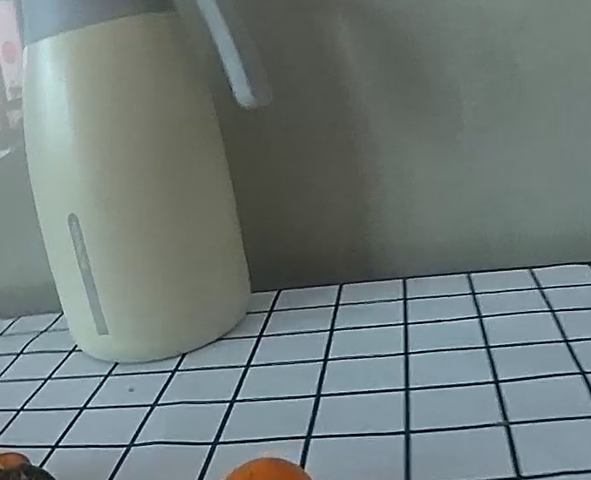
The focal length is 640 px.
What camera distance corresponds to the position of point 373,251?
50.3cm

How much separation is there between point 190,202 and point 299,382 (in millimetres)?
128

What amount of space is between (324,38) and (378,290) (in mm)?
189

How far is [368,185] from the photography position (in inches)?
19.30

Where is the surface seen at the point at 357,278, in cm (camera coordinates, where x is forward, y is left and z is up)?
(51.1, -4.9, -3.0)

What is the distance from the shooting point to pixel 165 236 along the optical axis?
15.25 inches

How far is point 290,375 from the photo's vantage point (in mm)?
360

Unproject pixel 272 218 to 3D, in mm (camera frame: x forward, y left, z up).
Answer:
(509, 18, 17)

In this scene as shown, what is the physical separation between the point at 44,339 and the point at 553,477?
38.0cm

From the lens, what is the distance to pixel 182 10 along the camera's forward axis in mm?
419

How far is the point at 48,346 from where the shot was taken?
1.494 feet

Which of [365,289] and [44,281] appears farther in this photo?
[44,281]

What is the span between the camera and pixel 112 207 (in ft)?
1.231

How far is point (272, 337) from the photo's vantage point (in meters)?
0.413

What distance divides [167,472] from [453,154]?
0.311m

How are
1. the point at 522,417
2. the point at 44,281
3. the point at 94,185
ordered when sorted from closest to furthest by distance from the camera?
the point at 522,417, the point at 94,185, the point at 44,281

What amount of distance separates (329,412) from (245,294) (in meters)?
0.141

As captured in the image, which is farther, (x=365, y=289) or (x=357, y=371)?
(x=365, y=289)

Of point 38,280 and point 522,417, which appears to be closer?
point 522,417

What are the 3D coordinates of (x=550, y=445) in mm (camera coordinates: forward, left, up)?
(259, -112, -87)

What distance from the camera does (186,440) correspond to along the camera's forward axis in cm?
31.1

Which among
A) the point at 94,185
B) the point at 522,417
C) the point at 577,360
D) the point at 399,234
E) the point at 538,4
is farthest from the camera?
the point at 399,234

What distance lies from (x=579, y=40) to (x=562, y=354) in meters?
0.244
